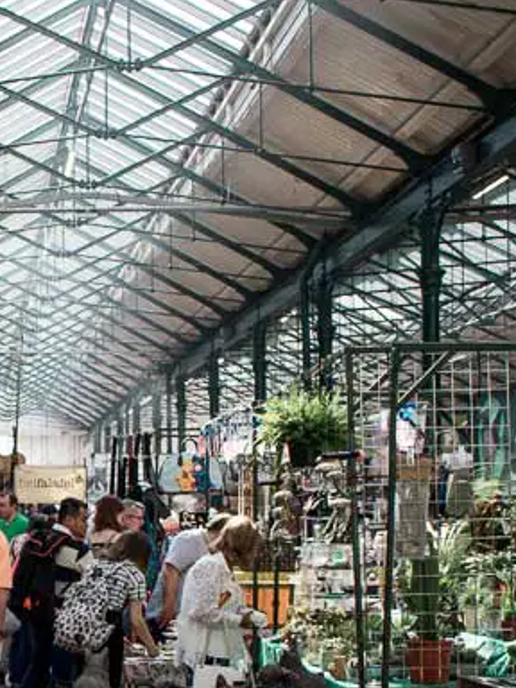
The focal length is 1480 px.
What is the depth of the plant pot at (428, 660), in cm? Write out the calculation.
Opposite edges: (405, 655), (452, 655)
Physical span ≈ 22.2 cm
Apparent span = 452 - 405 = 47 px
Distance = focal length · physical span / apparent span = 1480 · 22.2 / 47 = 699.1 cm
